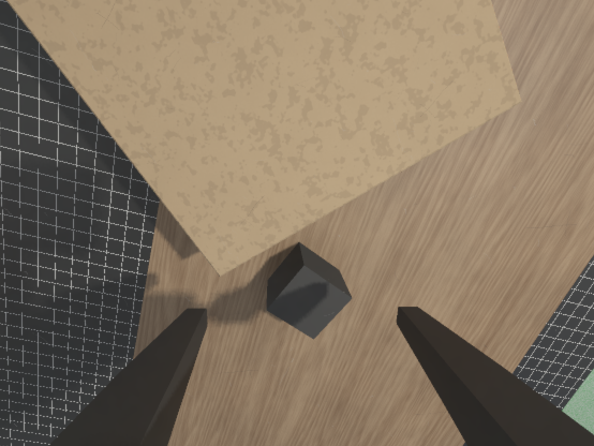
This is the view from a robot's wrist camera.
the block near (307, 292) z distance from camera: 16 cm.
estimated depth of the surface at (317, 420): 24 cm.
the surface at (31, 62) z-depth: 15 cm.
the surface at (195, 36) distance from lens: 10 cm.
